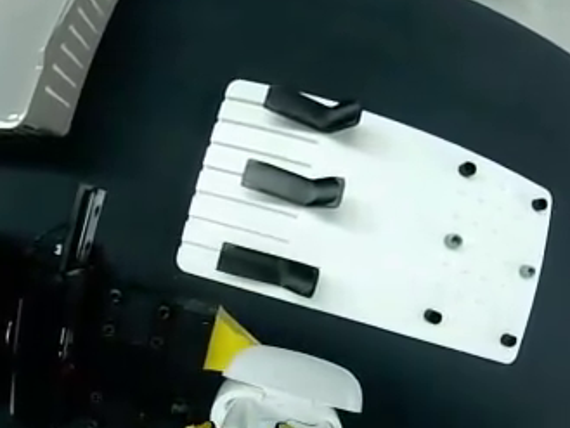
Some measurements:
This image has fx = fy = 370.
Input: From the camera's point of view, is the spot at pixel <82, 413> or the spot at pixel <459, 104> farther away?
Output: the spot at pixel <459, 104>
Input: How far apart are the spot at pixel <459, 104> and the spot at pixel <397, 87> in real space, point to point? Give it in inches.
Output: ~2.3 inches
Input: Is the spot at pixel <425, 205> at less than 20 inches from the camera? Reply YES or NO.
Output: YES
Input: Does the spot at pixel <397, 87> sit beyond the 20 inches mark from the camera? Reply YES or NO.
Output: NO
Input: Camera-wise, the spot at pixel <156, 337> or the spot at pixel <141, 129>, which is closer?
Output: the spot at pixel <156, 337>
